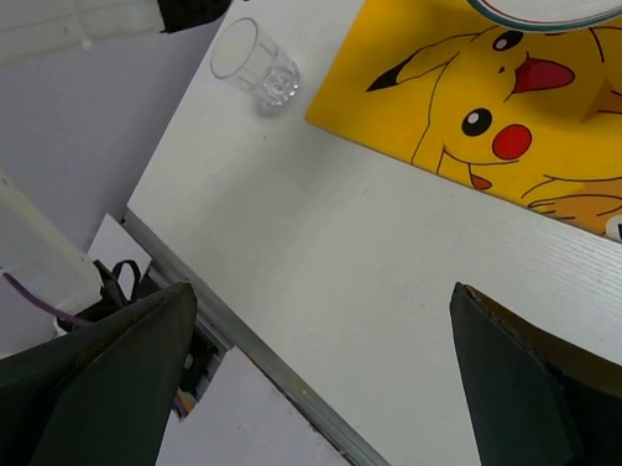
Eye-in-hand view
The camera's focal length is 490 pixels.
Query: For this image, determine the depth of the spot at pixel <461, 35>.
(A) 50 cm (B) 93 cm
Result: (A)
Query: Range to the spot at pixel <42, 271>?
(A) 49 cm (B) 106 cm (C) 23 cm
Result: (A)
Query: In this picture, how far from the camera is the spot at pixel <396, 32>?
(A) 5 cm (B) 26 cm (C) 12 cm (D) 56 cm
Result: (D)
